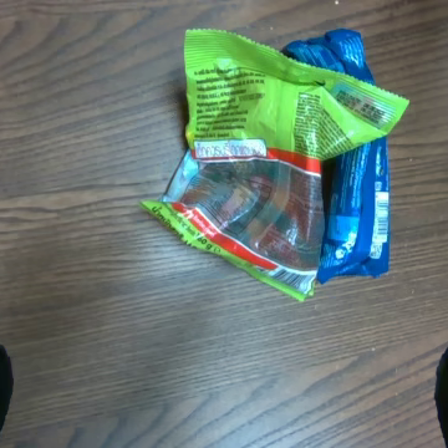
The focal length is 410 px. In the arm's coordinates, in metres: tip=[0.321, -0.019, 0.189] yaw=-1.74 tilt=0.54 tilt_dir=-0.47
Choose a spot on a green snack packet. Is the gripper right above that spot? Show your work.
Green snack packet: pixel (281, 112)
Where the gripper would land: (168, 286)
Offset right in the image ≈ 0.063 m
Offset up in the image ≈ 0.111 m
Image right, in the arm's axes = (cos(yaw), sin(yaw)) = (cos(-1.74), sin(-1.74)) = (-0.168, -0.986)
Image up, in the arm's axes = (-sin(yaw), cos(yaw)) = (0.986, -0.168)
Move = offset right * image right + offset up * image up = 0.063 * (-0.168, -0.986) + 0.111 * (0.986, -0.168) = (0.099, -0.081) m
New position = tip + move = (0.321, -0.019) + (0.099, -0.081) = (0.420, -0.100) m
Distance to move = sqrt(0.099^2 + (-0.081)^2) = 0.128 m
Lined up (within 0.02 m)? 0.128 >= 0.02, so no
